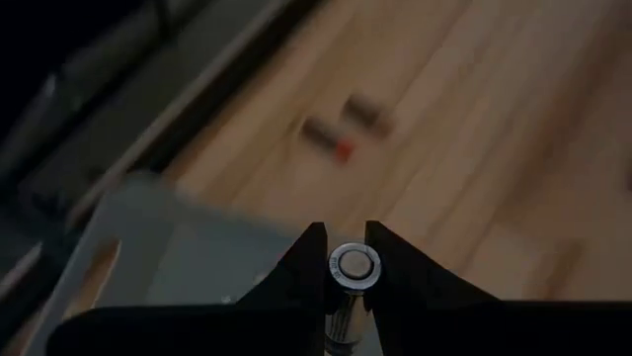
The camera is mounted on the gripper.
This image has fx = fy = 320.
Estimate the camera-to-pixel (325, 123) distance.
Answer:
Roughly 0.291 m.
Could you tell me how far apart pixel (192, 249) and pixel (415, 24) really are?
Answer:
Around 0.301 m.
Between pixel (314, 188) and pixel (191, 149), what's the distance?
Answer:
It's about 0.119 m.
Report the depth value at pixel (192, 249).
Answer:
Depth: 0.258 m.
